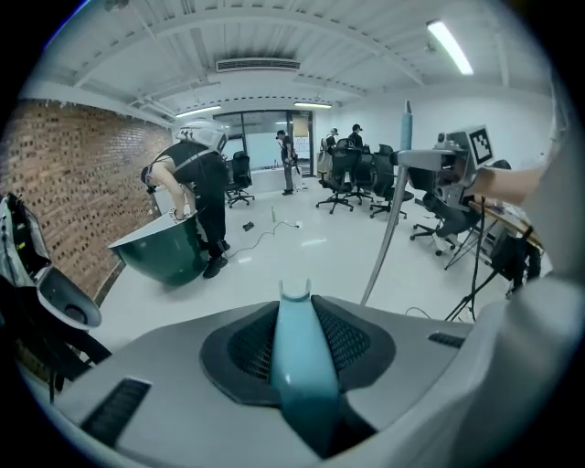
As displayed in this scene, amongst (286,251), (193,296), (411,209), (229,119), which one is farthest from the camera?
(229,119)

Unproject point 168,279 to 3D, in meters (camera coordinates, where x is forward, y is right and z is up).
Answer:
(0.865, -1.029, -0.394)

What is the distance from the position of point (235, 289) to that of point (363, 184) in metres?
2.674

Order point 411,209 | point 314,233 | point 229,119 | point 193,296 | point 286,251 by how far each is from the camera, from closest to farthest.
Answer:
point 193,296
point 286,251
point 314,233
point 411,209
point 229,119

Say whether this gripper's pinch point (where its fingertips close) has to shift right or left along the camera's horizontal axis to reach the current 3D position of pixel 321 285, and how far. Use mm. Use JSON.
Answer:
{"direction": "right", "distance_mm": 207}

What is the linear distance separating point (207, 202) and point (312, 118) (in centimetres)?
529.2

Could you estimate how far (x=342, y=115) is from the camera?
146.70 inches

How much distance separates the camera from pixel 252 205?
2796 mm

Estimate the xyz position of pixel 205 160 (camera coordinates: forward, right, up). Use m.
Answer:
(0.832, -0.644, 0.515)

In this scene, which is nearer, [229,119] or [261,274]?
[261,274]

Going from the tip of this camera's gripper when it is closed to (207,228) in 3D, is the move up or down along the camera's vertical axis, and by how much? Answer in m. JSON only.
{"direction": "up", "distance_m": 0.074}

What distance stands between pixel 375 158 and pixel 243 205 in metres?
2.630

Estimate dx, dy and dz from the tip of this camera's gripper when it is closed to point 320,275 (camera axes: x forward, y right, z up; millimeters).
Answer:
(1019, 215, -323)

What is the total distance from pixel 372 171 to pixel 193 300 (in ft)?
11.194

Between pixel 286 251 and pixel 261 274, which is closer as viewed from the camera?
pixel 261 274

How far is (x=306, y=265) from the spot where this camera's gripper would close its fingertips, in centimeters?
117.0

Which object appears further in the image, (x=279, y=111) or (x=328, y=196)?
(x=279, y=111)

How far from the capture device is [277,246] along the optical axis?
5.011 feet

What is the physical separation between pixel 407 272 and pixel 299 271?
1.012m

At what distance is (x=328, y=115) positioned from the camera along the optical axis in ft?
13.308

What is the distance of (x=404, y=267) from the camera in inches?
43.24

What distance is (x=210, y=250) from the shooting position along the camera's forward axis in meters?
1.175

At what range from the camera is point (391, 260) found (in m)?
1.204

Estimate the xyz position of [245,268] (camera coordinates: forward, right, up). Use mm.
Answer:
(1244, -462, -351)

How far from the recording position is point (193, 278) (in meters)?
1.090

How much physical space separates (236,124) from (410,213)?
5396 millimetres

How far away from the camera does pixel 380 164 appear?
1835 millimetres
